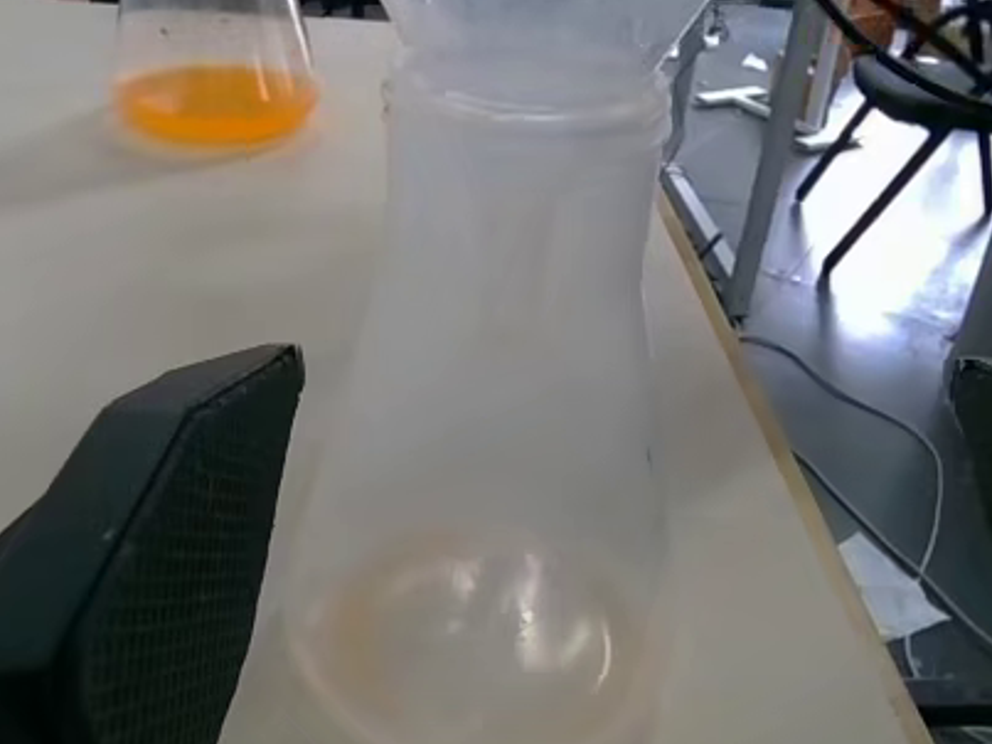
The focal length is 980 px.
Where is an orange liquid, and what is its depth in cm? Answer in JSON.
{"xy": [185, 104], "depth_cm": 40.5}
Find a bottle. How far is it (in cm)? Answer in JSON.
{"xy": [212, 55], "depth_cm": 39.6}
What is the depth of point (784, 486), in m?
0.264
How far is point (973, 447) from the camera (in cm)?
10.1
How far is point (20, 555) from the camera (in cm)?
6.2
